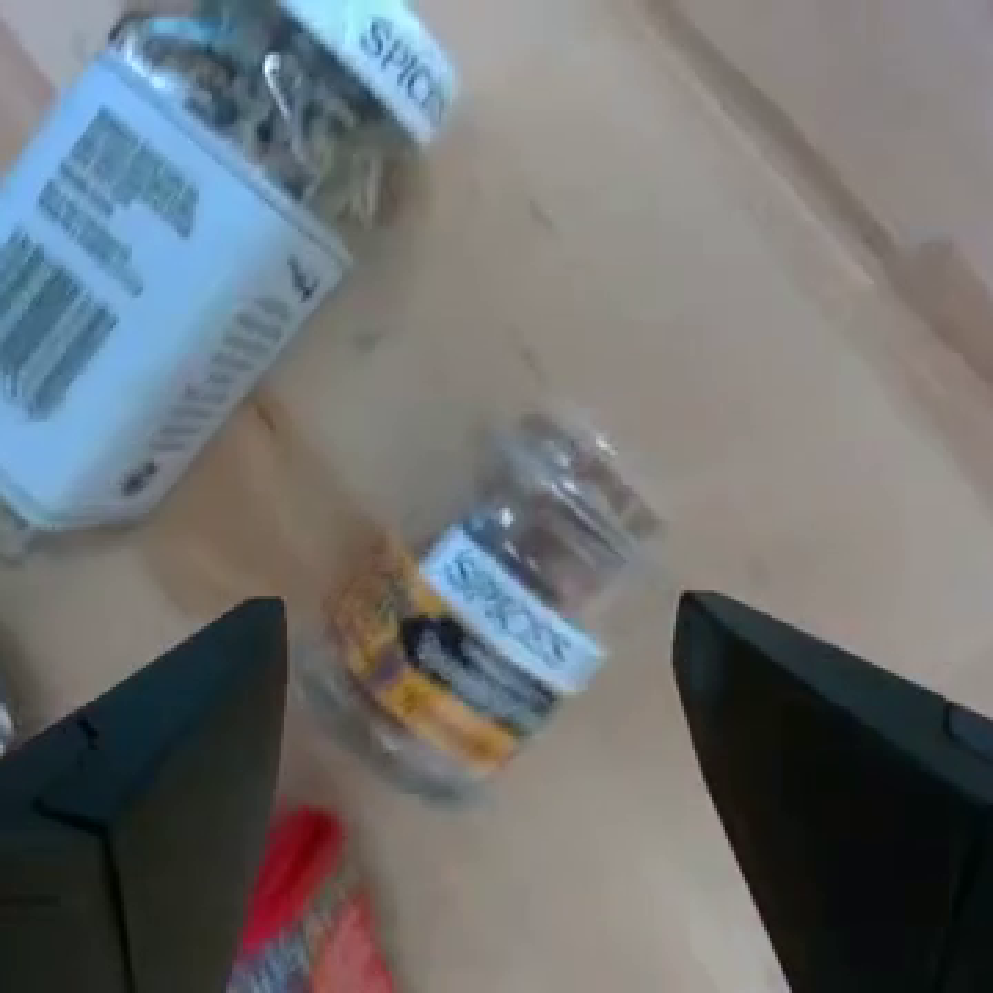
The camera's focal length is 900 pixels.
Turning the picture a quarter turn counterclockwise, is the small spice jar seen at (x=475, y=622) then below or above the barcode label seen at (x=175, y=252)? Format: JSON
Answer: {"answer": "above"}
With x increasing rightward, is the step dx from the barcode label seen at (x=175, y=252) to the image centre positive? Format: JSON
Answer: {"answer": "yes"}
